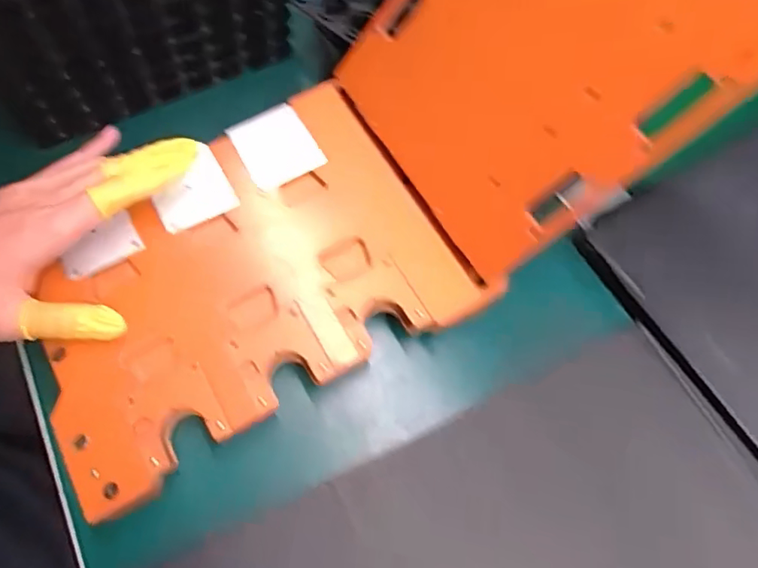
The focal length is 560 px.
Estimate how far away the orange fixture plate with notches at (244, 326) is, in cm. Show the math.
Opposite edges: (86, 522), (505, 284)
Physical size: about 27.1 cm
Size in the image = sqrt((505 - 86)^2 + (522 - 284)^2) = 482 px
Distance = focal length * physical size / size in the image = 560 * 27.1 / 482 = 31.5 cm
